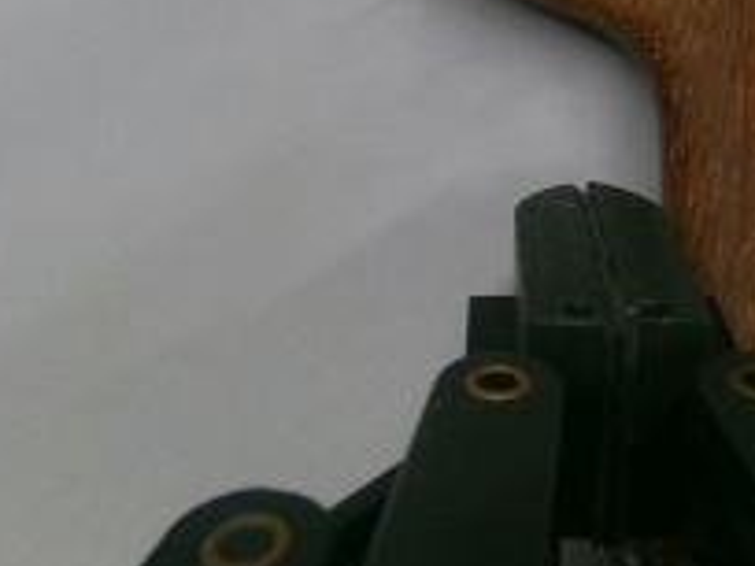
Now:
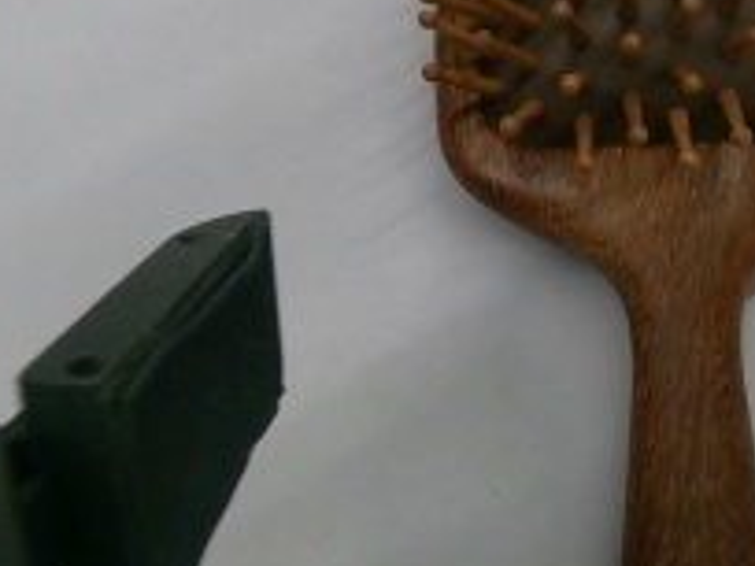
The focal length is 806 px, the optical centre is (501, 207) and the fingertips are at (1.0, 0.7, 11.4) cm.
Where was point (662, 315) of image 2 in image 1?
[695, 64]
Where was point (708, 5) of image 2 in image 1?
out of view
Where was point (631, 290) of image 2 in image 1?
[655, 42]
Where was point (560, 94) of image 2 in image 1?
out of view
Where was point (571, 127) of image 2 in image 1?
out of view
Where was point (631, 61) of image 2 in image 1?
out of view
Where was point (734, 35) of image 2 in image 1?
out of view
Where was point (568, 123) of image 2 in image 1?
out of view
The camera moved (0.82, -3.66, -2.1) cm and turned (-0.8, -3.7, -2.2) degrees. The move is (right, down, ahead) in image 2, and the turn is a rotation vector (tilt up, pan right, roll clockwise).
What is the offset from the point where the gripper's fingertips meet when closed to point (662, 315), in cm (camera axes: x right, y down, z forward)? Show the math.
Same point in image 1: (695, 64)
Lens distortion: small
With the camera's turn undone = (695, 64) rotated by (0.8, 3.7, 2.2) degrees = (757, 58)
Parallax in y = 58 - 315 = -257 px
Pixels from centre = 58 - 207 = -149 px
Depth = (focal length * move down - pixels from centre * move ahead) / parallax = (806 * (-3.66) - (-149) * (-2.1)) / (-257) = (-2949.96 - 312.9) / (-257) = -3262.86 / (-257) = 12.7 cm
Right of the camera = (x - centre x) * depth / focal length = (662 - 501) * 12.7 / 806 = 2.5 cm
Down from the camera = (y - centre y) * depth / focal length = (315 - 207) * 12.7 / 806 = 1.7 cm
From the fingertips = (right, down, depth) - fingertips = (2.5, 1.7, 12.7) - (1.0, 0.7, 11.4) = (1.5, 1.0, 1.3) cm
Between the fingers? maybe
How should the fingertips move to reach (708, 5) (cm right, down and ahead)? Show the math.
Same point in image 1: out of view, so can't triangulate
Depth: about 13.2 cm
Right of the camera = (x - centre x) * depth / focal length = (708 - 501) * 13.2 / 806 = 3.4 cm
Down from the camera = (y - centre y) * depth / focal length = (5 - 207) * 13.2 / 806 = -3.3 cm
From the fingertips = (right, down, depth) - fingertips = (3.4, -3.3, 13.2) - (1.0, 0.7, 11.4) = (2.4, -4.0, 1.8) cm
Between the fingers? no
